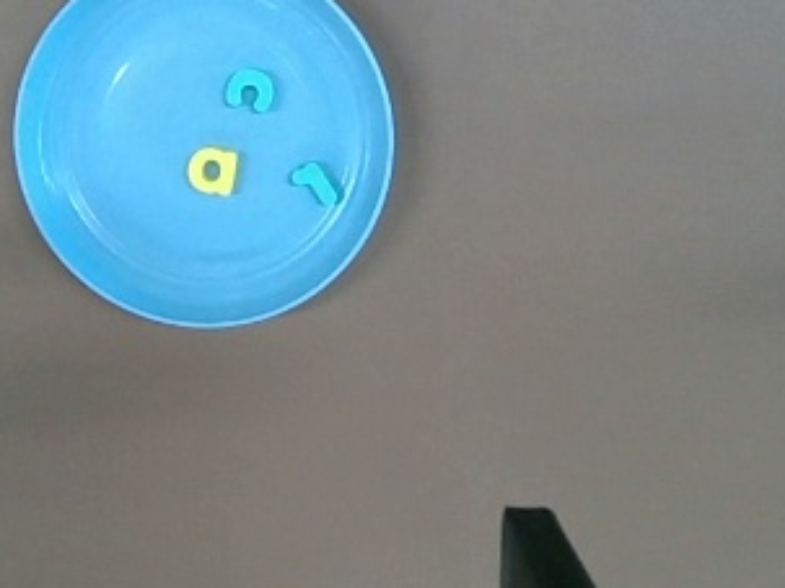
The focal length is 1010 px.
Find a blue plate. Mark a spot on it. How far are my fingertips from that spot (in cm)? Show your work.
Where the fingertips would meet: pixel (211, 535), depth: about 16.4 cm
Blue plate: pixel (190, 53), depth: about 53.4 cm
Forward = object depth - fingertip depth = 53.4 - 16.4 = 37.0 cm
Right of the fingertips: about -3.5 cm
Down from the fingertips: about -11.7 cm
Distance = sqrt(forward^2 + right^2 + down^2) = sqrt(37.0^2 + (-3.5)^2 + (-11.7)^2) = 39.0 cm
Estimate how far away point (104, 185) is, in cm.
54.3
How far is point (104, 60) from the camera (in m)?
0.533
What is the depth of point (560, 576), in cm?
12.6
